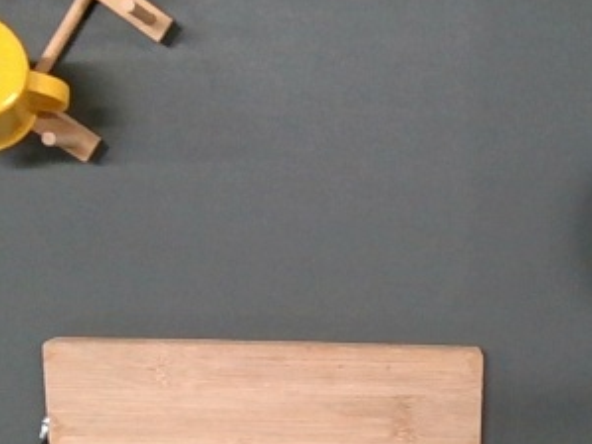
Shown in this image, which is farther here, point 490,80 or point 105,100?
point 105,100

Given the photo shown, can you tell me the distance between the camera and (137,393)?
58.6cm

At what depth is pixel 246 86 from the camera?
572 millimetres

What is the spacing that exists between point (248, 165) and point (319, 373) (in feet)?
0.528

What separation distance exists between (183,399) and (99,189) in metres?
0.167

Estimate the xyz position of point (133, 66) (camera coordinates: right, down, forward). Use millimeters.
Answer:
(-114, -109, 584)

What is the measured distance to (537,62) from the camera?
541 millimetres

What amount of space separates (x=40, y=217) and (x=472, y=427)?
0.358m

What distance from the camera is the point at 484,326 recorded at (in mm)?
555

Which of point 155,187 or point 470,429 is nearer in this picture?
point 470,429

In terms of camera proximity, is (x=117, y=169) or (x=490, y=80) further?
(x=117, y=169)

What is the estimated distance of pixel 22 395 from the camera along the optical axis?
0.611 metres

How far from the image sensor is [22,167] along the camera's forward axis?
60.1 centimetres

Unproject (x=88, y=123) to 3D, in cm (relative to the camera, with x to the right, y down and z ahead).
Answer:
(-14.9, -6.9, 59.1)

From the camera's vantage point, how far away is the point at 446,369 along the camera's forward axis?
0.548 metres

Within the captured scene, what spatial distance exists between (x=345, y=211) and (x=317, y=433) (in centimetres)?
16.7

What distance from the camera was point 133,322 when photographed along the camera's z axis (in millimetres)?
594

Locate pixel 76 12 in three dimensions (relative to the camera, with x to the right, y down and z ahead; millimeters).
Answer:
(-152, -144, 579)

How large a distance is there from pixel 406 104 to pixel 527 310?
17.3 cm

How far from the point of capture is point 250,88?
1.877 ft

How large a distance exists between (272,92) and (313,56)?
0.039m
